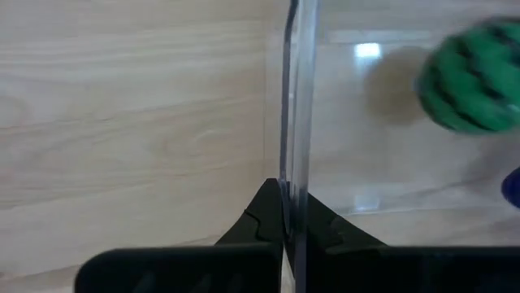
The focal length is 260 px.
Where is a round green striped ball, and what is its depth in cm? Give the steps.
Pixel: (468, 81)
Endpoints: (468, 29), (468, 133)
Size in the image = 133 - 29 = 104 px
Real size: about 5.6 cm
Depth = focal length * real size / size in the image = 260 * 5.6 / 104 = 14.0 cm
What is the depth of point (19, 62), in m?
0.15
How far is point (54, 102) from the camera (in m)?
0.16
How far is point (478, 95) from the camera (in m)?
0.13
